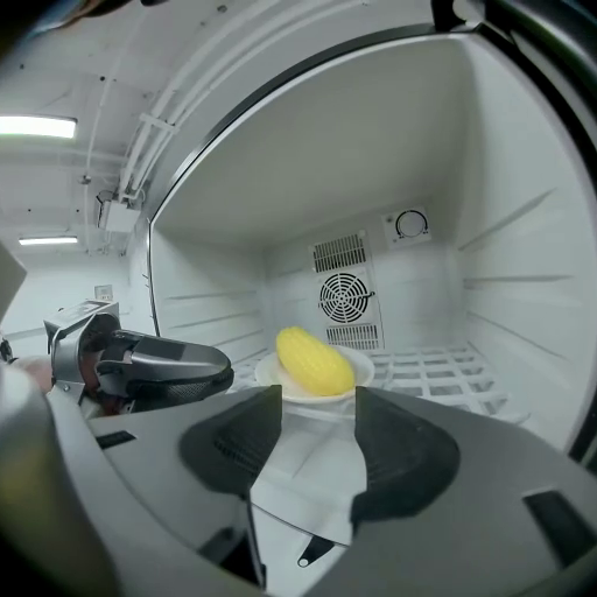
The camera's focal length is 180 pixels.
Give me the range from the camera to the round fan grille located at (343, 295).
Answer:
28.6 cm
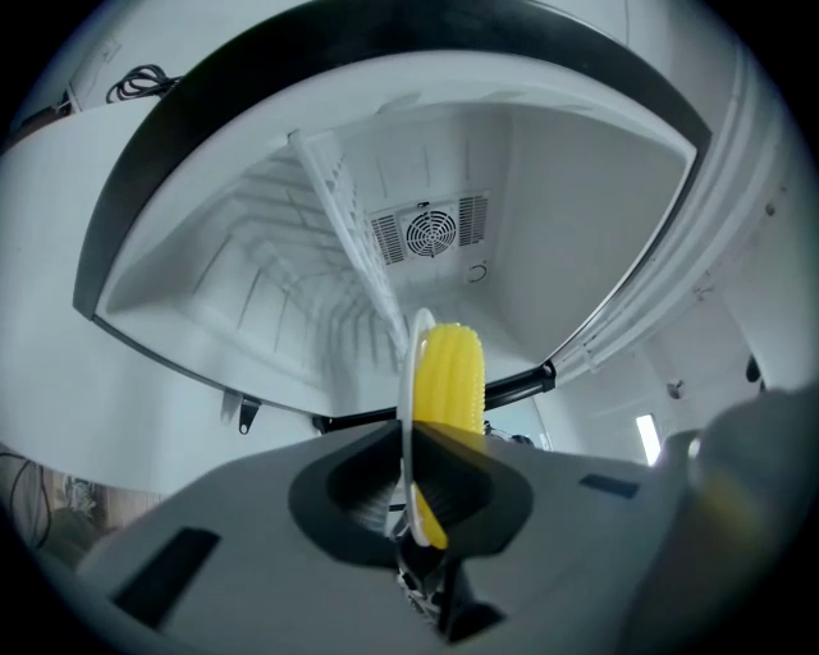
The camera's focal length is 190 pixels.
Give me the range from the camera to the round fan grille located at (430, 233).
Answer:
28.5 cm
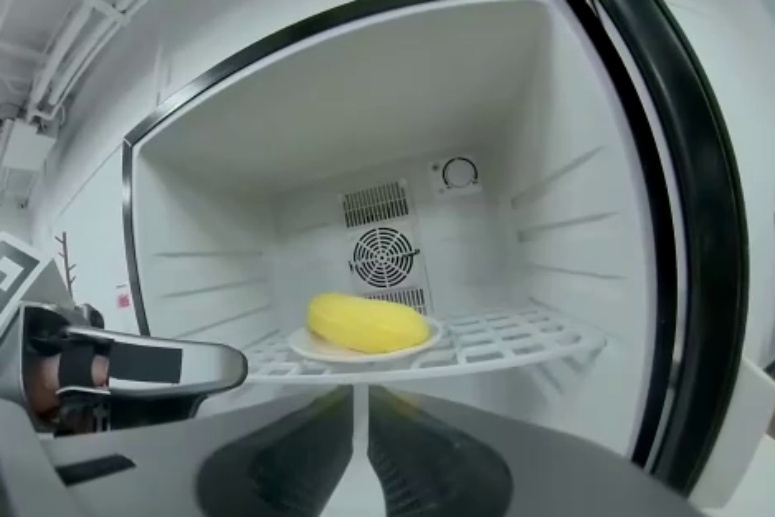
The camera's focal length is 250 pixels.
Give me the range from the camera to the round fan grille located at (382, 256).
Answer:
33.7 cm
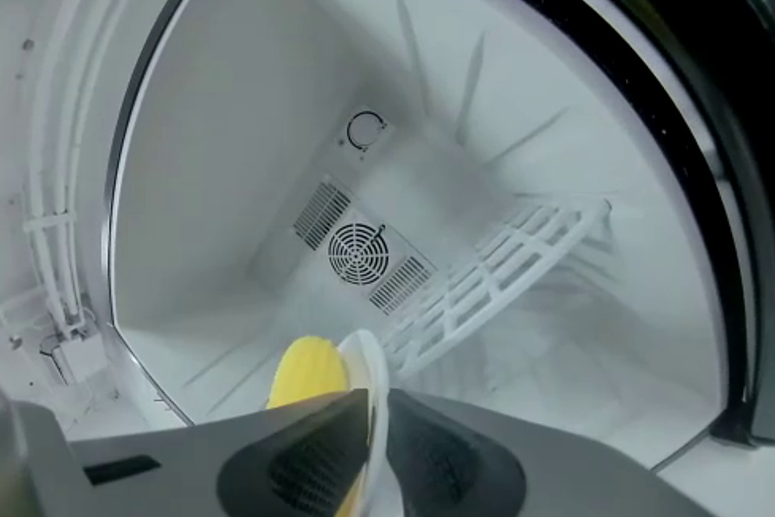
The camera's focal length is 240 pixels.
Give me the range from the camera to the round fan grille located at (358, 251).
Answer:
30.6 cm
